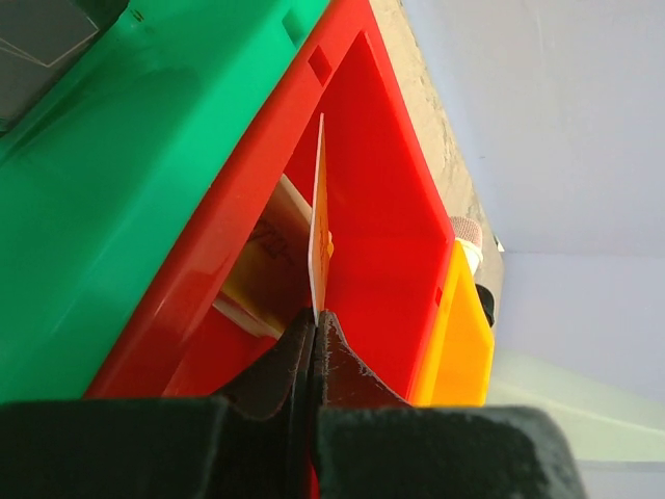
> What depth does the camera see point (2, 273) at? Answer in a sentence.
The distance between the lens and point (2, 273) is 0.065 m.
> In this image, is point (611, 448) over 0.51 m away from the camera?
No
> Is point (533, 388) nearer than 0.6 m to the camera or not?
Yes
> How much more remote from the camera is point (499, 78) than point (28, 45)? Answer in a sentence.
From the camera, point (499, 78) is more distant than point (28, 45) by 0.298 m.
> Say whether point (304, 318) sits closer to the lens than point (297, 73) does.
No
